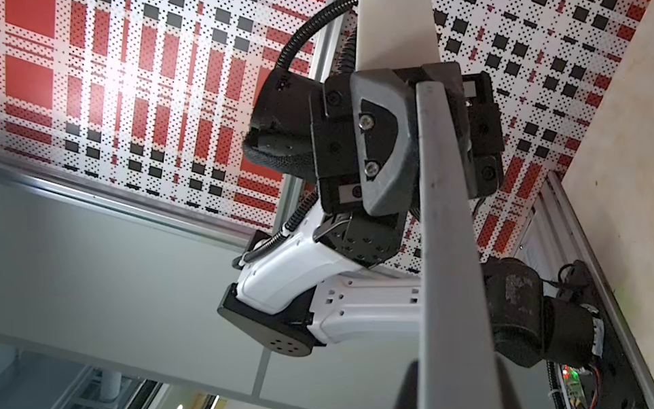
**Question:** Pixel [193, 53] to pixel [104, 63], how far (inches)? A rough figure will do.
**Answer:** about 6 in

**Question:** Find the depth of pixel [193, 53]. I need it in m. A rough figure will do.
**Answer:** about 0.77 m

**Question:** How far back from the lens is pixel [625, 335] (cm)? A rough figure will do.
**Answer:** about 43 cm

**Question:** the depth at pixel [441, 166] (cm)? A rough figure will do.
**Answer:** about 10 cm

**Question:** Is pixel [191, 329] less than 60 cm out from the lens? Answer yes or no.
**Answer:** no

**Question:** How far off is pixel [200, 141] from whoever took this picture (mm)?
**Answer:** about 843 mm

